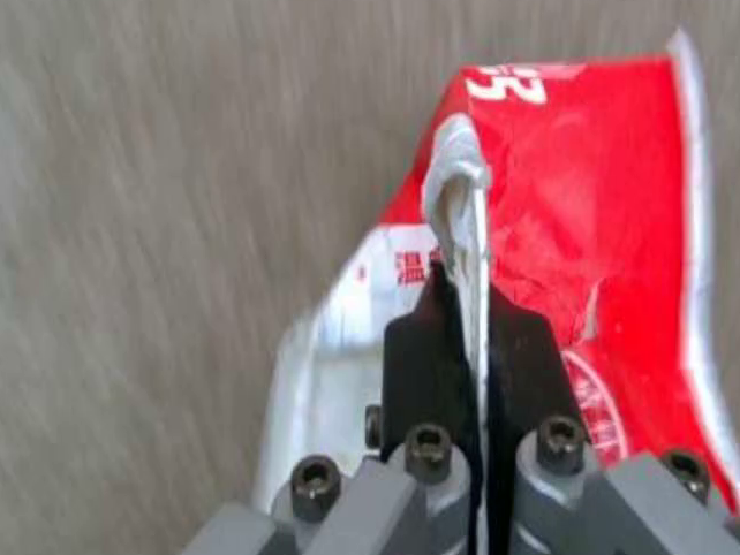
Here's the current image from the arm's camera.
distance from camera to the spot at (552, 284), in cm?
14.8 cm
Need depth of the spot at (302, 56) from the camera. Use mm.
188 mm
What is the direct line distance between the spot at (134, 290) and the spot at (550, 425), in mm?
128 mm
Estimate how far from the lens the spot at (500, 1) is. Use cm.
18.7 cm
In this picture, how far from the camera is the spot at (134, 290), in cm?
17.2 cm
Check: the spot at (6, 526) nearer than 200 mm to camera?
yes
